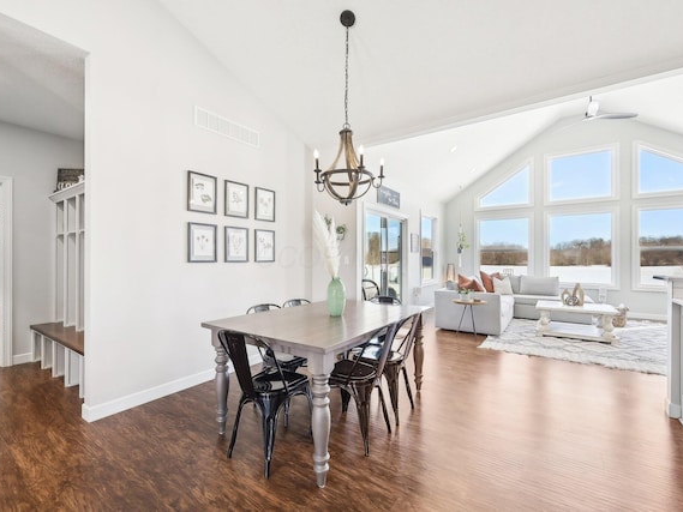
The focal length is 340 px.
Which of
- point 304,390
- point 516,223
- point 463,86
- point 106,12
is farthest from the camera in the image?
point 516,223

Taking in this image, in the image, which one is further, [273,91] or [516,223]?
[516,223]

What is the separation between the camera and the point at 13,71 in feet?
9.39

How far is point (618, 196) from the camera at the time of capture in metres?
7.39

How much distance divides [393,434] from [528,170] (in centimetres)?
799

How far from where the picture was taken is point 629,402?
3.01 meters

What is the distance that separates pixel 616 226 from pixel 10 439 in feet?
32.4

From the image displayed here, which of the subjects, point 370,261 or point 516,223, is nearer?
point 370,261

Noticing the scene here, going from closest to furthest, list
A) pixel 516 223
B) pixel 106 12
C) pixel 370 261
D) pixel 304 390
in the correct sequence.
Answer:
1. pixel 304 390
2. pixel 106 12
3. pixel 370 261
4. pixel 516 223

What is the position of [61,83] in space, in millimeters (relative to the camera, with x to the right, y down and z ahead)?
(-2600, -1603, 3069)

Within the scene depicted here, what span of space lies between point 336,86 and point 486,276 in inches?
193

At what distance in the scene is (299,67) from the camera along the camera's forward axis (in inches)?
145

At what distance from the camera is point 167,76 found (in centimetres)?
315

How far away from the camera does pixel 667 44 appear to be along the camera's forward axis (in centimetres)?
279

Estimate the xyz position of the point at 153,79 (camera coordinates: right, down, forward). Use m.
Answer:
(-1.72, -1.61, 3.04)

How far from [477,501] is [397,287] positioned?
209 inches

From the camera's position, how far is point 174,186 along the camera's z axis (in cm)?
320

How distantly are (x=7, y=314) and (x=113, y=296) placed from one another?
2.17 metres

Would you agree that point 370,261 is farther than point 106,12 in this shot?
Yes

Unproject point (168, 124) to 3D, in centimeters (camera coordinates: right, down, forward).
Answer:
(-163, -124, 314)

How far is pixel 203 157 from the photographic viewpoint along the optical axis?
3471mm

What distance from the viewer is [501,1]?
2.74 meters

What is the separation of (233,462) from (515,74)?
400cm
